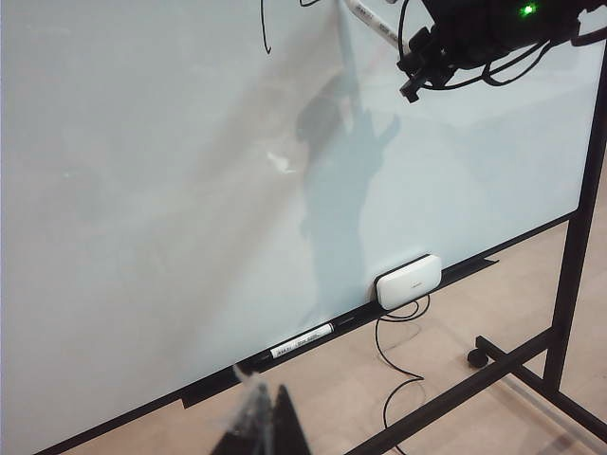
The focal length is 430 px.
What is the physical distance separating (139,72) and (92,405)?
42.1cm

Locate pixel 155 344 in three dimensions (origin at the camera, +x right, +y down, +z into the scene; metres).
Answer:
(-0.208, 0.154, 0.574)

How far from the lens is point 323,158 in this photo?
594mm

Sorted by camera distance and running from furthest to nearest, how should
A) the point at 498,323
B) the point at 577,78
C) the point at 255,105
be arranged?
the point at 498,323, the point at 577,78, the point at 255,105

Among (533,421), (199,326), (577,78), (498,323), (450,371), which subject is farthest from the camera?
(498,323)

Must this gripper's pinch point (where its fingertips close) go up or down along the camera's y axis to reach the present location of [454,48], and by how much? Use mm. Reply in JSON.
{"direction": "up", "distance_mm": 214}

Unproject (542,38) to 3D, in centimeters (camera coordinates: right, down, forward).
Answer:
(19.2, -15.9, 36.0)

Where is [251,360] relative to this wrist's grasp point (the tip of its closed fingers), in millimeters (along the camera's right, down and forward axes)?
(-81, 161, 554)

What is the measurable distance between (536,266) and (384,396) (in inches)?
37.76

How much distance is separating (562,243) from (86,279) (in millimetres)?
2072

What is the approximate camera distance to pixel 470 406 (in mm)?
1307

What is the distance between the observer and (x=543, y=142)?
0.801 m

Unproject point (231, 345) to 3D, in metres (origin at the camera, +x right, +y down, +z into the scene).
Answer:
(-0.117, 0.172, 0.633)

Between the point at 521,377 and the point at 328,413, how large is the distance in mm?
586

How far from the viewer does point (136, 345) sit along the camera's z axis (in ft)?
1.842

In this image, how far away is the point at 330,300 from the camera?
69.3 centimetres

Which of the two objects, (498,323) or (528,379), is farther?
(498,323)

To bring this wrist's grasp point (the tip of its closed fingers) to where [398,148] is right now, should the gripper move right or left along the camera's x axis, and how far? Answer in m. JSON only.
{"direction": "right", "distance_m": 0.140}

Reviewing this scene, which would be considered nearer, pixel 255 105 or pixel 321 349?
pixel 255 105

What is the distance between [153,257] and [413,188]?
40.4cm

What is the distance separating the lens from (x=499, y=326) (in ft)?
5.179

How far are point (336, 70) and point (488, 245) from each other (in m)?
0.480

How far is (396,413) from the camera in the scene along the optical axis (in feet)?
4.319

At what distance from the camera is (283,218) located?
59.7cm

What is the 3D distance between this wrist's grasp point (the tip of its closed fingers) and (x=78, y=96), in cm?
44.3

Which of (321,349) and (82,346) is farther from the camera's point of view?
(321,349)

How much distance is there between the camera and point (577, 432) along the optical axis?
1184 mm
